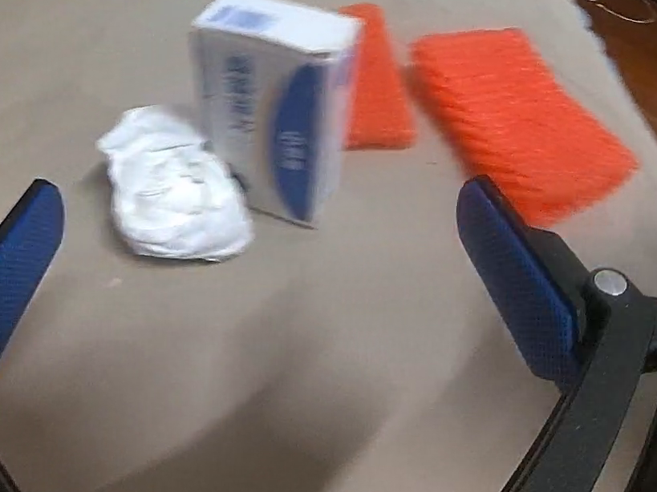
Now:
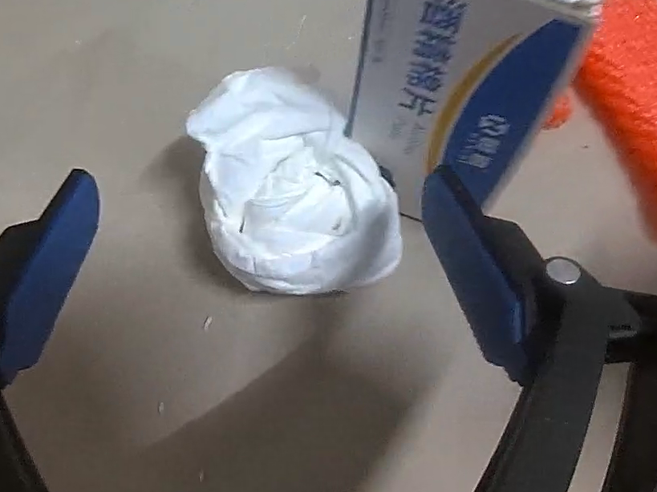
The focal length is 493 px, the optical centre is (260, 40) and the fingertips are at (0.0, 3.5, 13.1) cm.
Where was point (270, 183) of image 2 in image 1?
[151, 181]
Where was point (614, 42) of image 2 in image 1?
[463, 77]
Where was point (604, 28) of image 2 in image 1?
[455, 67]
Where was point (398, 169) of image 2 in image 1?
[243, 172]
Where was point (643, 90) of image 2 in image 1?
[487, 115]
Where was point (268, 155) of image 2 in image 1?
[150, 162]
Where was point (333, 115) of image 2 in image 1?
[195, 135]
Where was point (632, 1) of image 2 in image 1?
[494, 40]
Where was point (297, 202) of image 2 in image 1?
[168, 192]
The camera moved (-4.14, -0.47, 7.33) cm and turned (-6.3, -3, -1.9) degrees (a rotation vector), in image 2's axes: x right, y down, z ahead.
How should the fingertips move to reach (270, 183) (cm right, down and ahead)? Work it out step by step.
In image 1: (151, 181)
Lens distortion: too large to triangulate
Depth ~ 13.9 cm
Right of the camera ~ 0.3 cm
Down from the camera ~ 4.2 cm
Offset = (right, down, depth) - fingertips = (0.3, 4.2, 13.9) - (0.0, 3.5, 13.1) = (0.3, 0.7, 0.8) cm
Between the fingers? maybe
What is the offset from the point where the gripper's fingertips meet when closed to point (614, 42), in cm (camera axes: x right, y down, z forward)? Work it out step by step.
In image 1: (463, 77)
Lens distortion: too large to triangulate
Depth ~ 20.4 cm
Right of the camera ~ 18.0 cm
Down from the camera ~ 0.1 cm
Offset = (right, down, depth) - fingertips = (18.0, 0.1, 20.4) - (0.0, 3.5, 13.1) = (18.0, -3.4, 7.3) cm
Between the fingers? no
